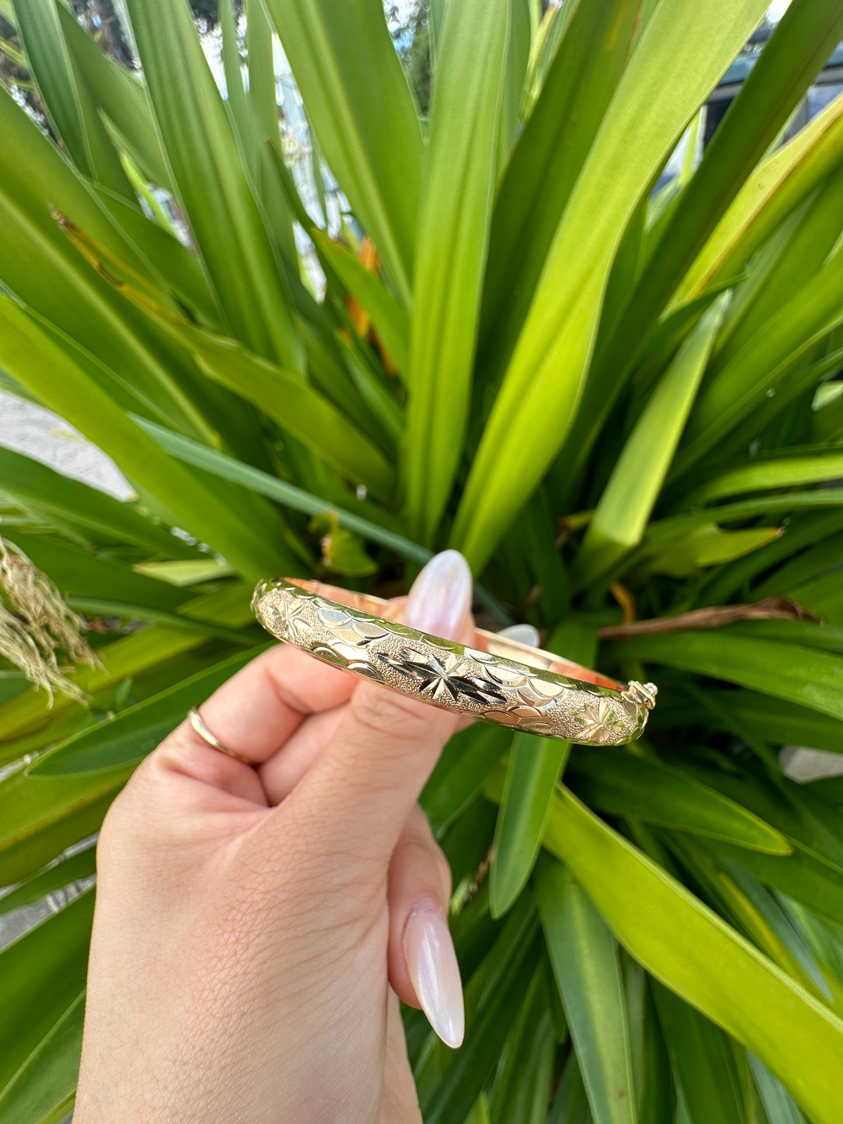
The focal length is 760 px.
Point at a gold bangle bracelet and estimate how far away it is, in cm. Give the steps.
Pixel: (454, 665)
Edges: (252, 601), (643, 726)
Apparent size = sqrt((643 - 252)^2 + (726 - 601)^2) = 410 px
True size: about 6.3 cm
Depth = focal length * true size / apparent size = 760 * 6.3 / 410 = 11.7 cm
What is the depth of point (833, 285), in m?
0.147
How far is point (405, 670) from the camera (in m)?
0.114
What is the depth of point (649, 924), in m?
0.134
